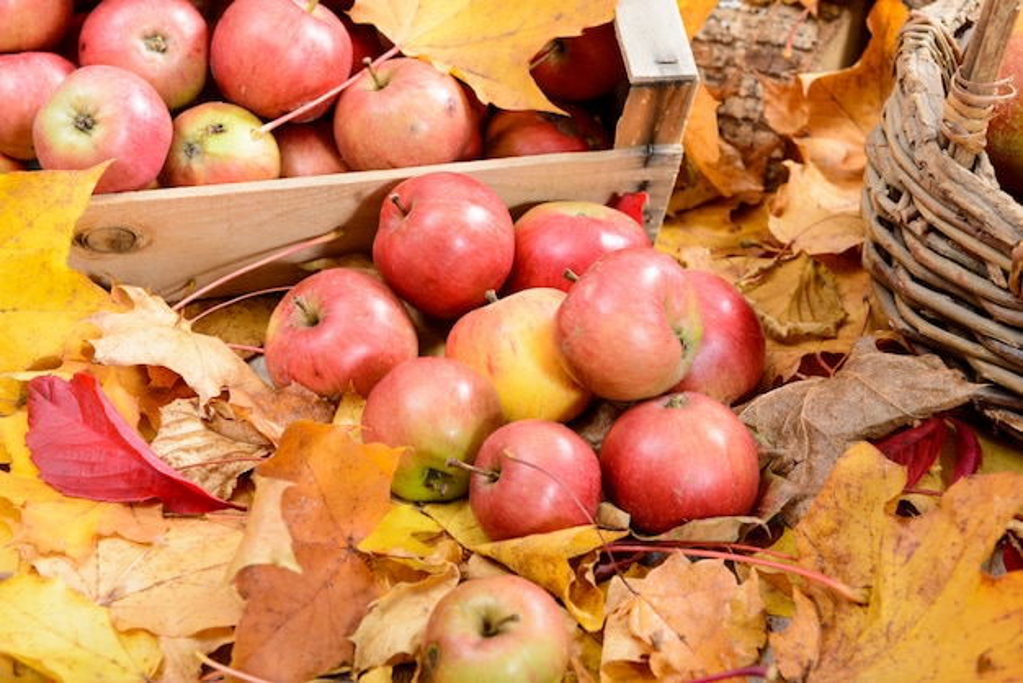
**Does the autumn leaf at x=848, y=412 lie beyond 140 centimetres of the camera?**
no

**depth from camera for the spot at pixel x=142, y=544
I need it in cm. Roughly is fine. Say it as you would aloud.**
sixty-five centimetres

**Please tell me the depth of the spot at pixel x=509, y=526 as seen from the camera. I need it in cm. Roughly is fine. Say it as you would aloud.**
sixty-five centimetres

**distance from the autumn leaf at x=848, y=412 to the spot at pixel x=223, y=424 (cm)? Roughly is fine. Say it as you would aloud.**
twenty-nine centimetres

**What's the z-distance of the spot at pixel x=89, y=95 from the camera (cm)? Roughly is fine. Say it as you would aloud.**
seventy-three centimetres

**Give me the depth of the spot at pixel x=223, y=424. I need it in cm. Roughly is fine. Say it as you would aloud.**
seventy-one centimetres

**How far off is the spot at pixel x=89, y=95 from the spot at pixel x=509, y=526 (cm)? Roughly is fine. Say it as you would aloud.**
twenty-nine centimetres

